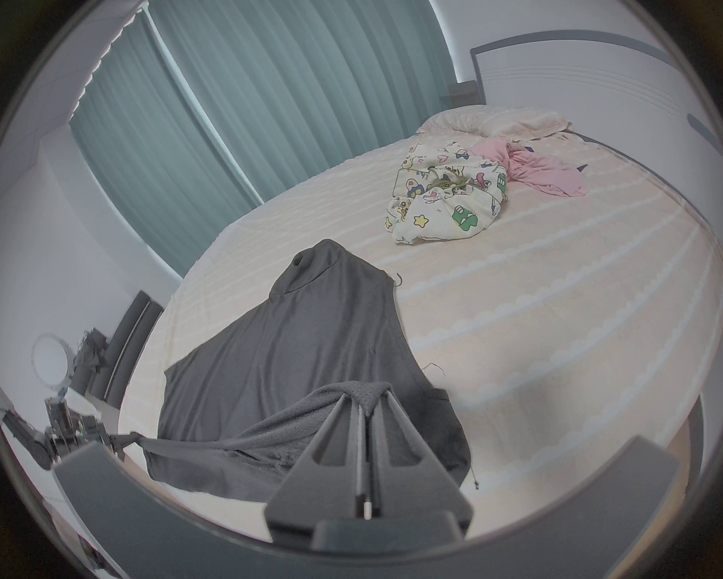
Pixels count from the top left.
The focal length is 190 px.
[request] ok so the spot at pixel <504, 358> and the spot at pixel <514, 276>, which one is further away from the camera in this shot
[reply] The spot at pixel <514, 276>.
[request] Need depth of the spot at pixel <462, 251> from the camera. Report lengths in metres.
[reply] 0.275 m.
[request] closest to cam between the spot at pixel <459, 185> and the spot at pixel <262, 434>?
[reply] The spot at pixel <262, 434>.
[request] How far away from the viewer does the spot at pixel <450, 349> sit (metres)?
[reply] 0.197 m.
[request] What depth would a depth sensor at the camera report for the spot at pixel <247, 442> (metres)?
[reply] 0.174 m.
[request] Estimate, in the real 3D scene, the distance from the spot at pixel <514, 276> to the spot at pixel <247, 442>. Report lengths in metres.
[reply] 0.391 m.
